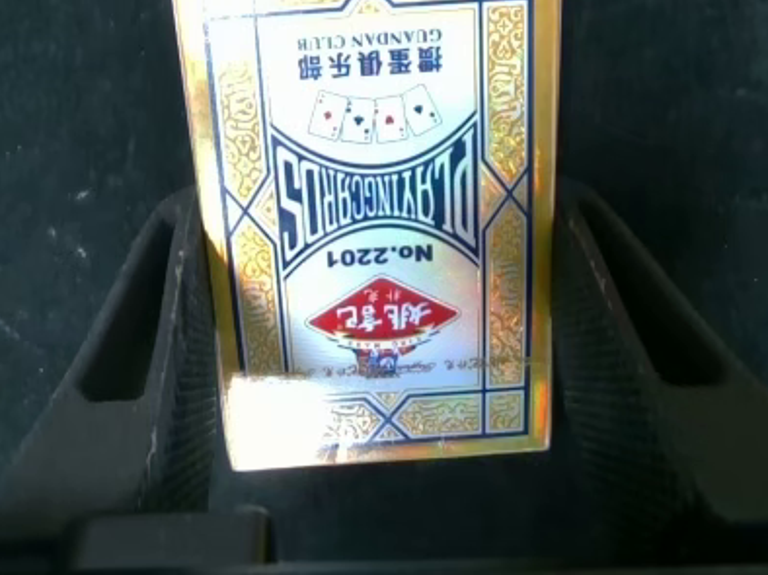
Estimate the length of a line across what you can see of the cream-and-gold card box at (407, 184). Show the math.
Actual span ≈ 6.0 cm
Edge pixels: (198, 200), (552, 174)
Span in the image = √((552 - 198)² + (200 - 174)²) = 355 px
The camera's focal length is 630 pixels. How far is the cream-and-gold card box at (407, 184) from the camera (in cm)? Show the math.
Depth = focal length × actual span / span in the image = 630 × 6.0 / 355 = 10.6 cm
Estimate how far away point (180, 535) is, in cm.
6.6
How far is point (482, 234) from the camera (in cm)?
10.9
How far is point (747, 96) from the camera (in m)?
0.110
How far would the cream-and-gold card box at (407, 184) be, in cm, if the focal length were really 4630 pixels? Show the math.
Depth = focal length × actual span / span in the image = 4630 × 6.0 / 355 = 78.3 cm
